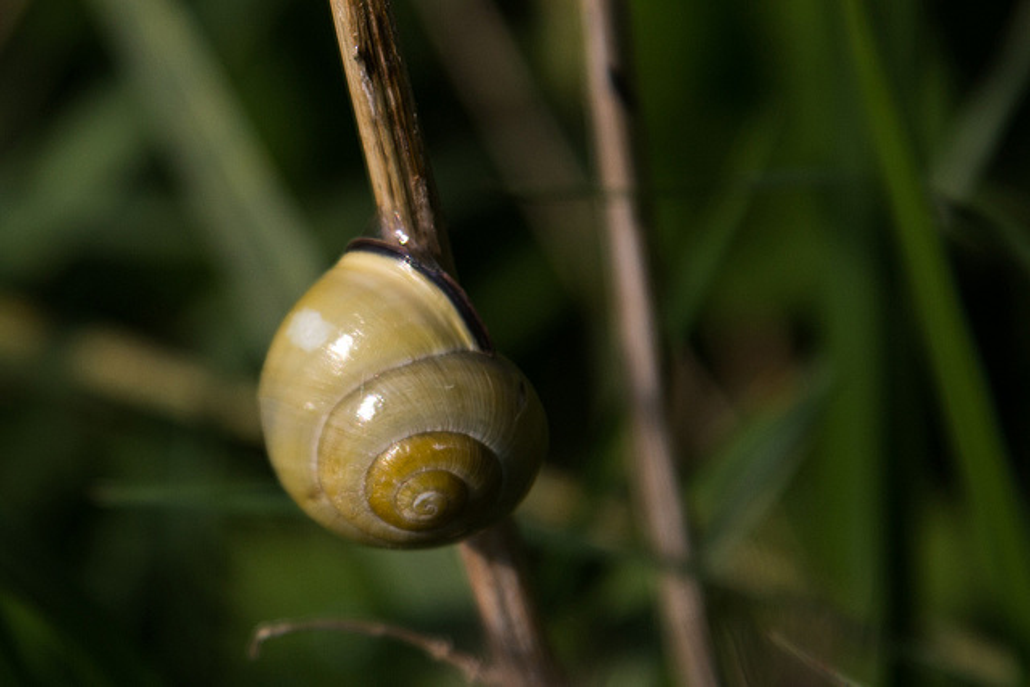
breadth of the snail shell located at [398, 407]	0.8 inches.
lens-to-snail shell located at [398, 407] distance	4.1 inches.
